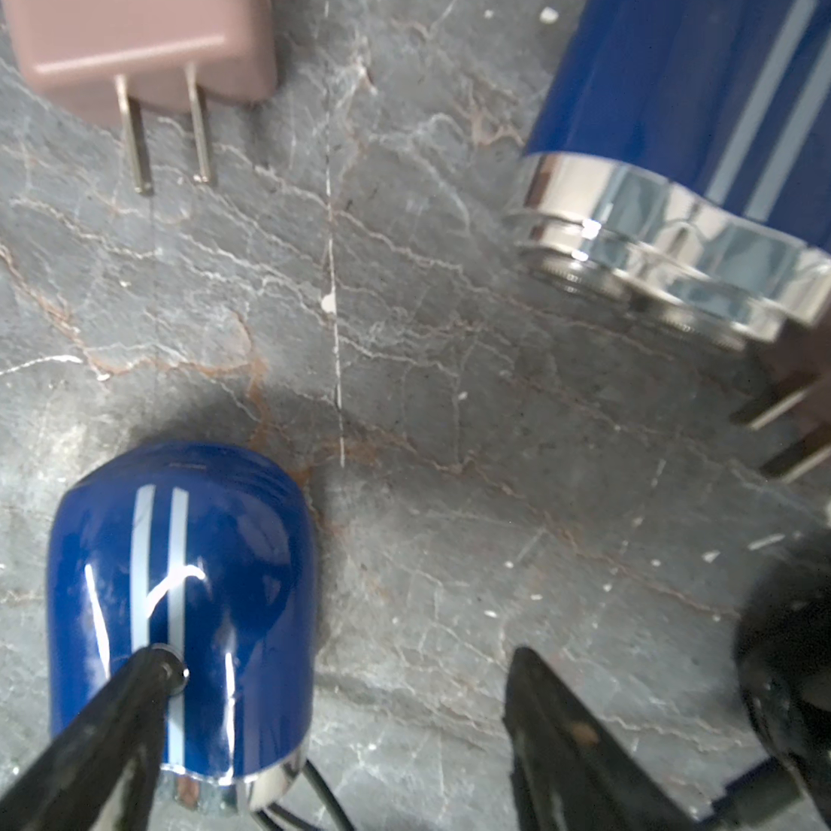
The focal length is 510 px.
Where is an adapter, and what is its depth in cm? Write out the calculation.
Pixel: (140, 20)
Opposite edges: (19, 66), (272, 41)
Size in the image = √((272 - 19)² + (66 - 41)²) = 254 px
Real size ≈ 4.1 cm
Distance from the camera = focal length · real size / size in the image = 510 · 4.1 / 254 = 8.2 cm
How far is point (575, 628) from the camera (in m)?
0.127
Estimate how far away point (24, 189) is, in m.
0.109
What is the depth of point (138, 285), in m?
0.113
